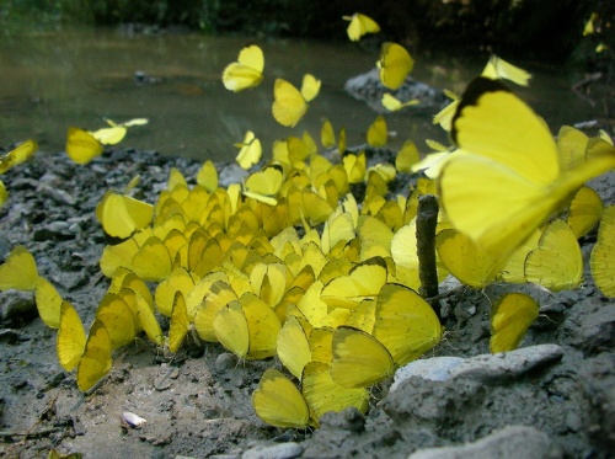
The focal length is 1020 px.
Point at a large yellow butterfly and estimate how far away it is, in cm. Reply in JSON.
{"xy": [281, 401], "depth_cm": 47.9}
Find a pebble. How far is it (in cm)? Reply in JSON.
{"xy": [480, 364], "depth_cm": 44.7}
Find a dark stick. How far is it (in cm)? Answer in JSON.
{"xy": [427, 249], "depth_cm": 50.2}
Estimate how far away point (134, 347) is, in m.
0.58
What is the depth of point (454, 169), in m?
0.35
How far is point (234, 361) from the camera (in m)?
0.56
